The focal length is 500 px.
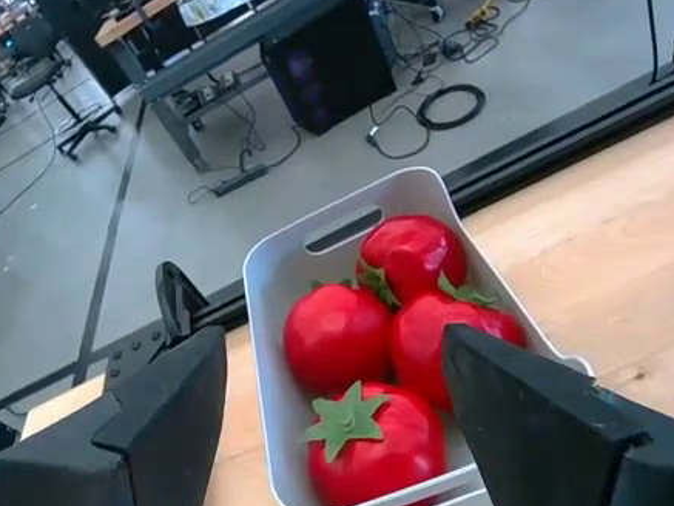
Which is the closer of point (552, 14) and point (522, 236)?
point (522, 236)

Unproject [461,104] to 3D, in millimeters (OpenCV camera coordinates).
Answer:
(513, -620, 2159)

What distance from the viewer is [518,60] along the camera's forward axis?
222.6 centimetres

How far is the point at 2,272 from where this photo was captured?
293.2 cm

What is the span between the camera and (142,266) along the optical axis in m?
2.277

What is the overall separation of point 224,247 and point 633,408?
83.04 inches

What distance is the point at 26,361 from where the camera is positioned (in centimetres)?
210.6

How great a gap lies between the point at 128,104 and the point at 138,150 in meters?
1.091

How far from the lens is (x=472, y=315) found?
0.854 ft

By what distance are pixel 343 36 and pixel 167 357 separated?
7.942ft

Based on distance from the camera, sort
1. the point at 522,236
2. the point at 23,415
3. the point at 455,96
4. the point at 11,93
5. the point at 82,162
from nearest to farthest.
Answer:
the point at 522,236
the point at 23,415
the point at 455,96
the point at 82,162
the point at 11,93

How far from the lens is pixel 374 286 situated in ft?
1.028

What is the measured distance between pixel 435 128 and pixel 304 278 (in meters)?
1.873

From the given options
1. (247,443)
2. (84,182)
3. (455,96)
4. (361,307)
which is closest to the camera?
(361,307)

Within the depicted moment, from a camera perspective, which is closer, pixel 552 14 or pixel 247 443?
pixel 247 443

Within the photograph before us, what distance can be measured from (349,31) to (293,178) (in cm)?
70.4

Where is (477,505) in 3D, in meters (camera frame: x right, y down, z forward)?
(0.059, 0.108, 0.218)

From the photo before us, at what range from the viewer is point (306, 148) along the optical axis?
8.009 ft

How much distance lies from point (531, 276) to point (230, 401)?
22.7cm

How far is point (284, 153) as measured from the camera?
8.175 ft

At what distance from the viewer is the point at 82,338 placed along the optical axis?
2.058 meters

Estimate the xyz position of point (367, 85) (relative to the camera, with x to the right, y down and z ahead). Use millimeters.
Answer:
(141, -804, 2446)

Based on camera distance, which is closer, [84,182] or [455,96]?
[455,96]
